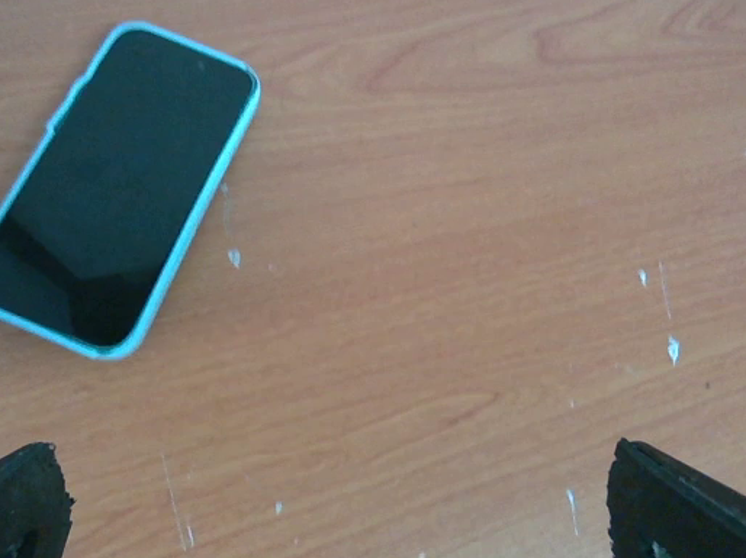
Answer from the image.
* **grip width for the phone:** 78mm
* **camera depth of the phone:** 244mm
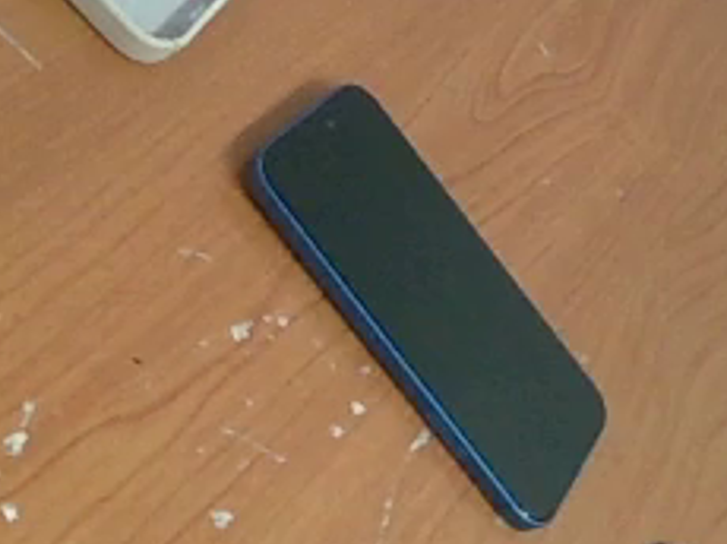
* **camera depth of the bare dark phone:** 393mm
